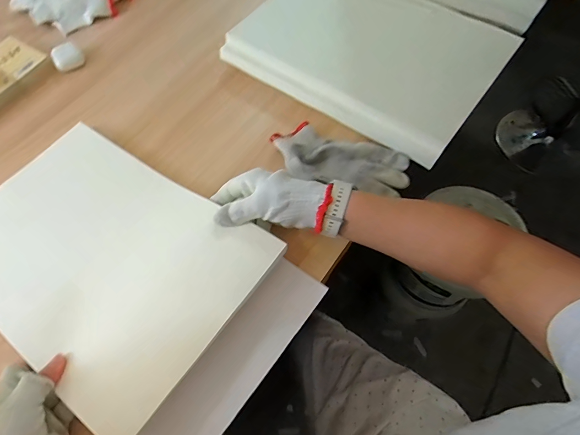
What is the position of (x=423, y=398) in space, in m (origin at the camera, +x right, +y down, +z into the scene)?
(0.204, 0.280, 0.552)

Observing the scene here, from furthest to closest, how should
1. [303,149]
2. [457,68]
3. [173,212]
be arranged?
1. [457,68]
2. [303,149]
3. [173,212]

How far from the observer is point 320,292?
0.43 m

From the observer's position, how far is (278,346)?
0.41 metres

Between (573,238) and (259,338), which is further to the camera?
(573,238)

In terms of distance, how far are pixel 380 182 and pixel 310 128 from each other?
128 mm

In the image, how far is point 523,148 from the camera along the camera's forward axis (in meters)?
1.57

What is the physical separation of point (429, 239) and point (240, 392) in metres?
0.27

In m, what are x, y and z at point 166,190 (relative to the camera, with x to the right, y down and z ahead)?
(-0.167, -0.036, 0.469)

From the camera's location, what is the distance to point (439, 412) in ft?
1.76

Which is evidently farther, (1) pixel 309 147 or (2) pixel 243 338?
(1) pixel 309 147

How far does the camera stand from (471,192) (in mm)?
924

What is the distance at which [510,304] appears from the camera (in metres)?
0.36

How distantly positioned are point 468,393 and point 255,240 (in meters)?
1.07

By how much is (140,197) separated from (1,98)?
296mm

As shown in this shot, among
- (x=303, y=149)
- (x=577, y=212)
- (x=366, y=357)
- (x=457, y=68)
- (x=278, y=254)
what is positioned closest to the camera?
(x=278, y=254)

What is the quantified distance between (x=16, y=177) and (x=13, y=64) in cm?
21.4

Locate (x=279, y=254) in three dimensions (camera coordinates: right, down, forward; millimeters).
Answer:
(-13, 43, 408)

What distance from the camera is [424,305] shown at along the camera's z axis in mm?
998

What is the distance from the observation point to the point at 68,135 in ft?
1.67

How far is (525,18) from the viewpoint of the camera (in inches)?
26.39

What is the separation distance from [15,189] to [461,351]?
121.5cm
